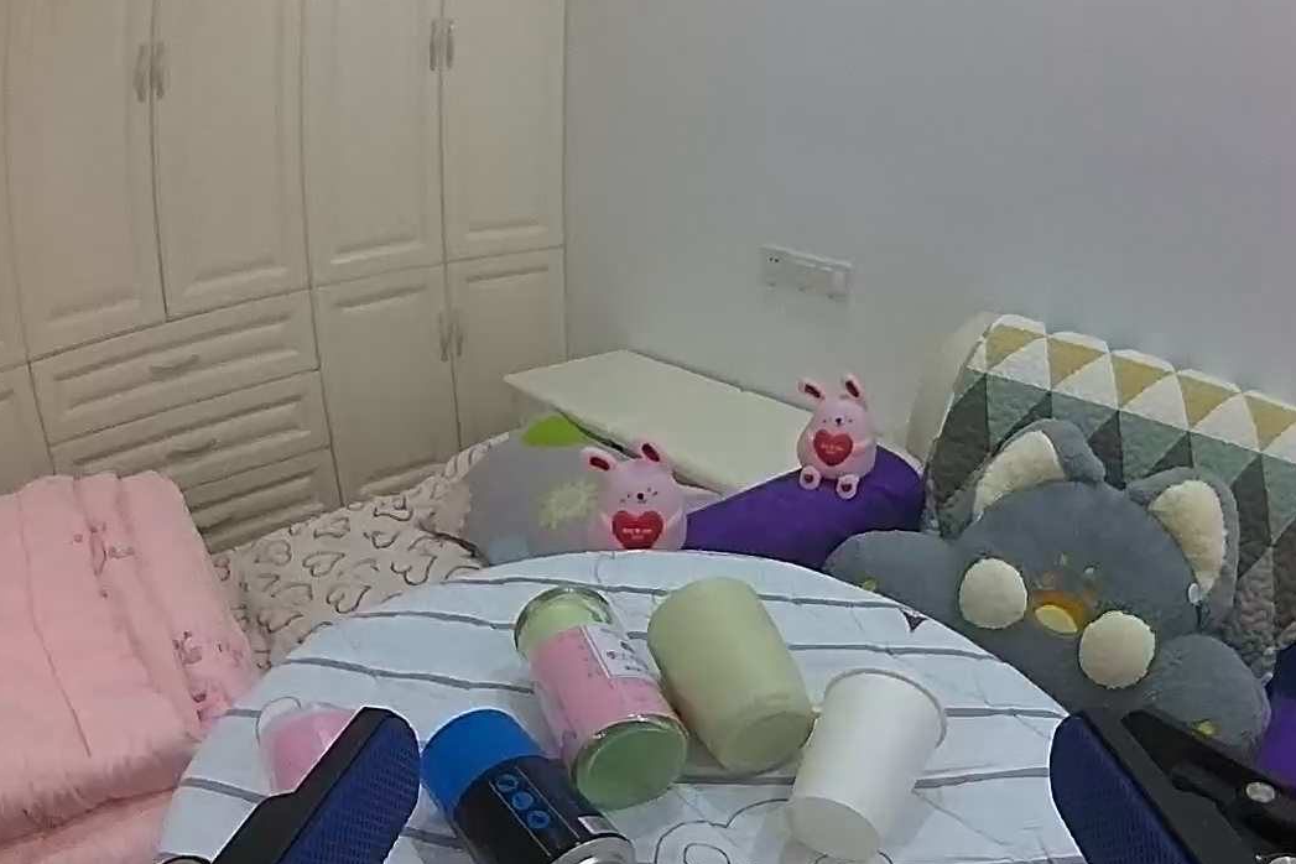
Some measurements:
> Facing the lens head-on, would the white paper cup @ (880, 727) be off to your left or right?
Left
> If crop_x is updated from the pink-labelled jar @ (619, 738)'s center x to the white paper cup's center x, does the crop move toward the left or right?
Right
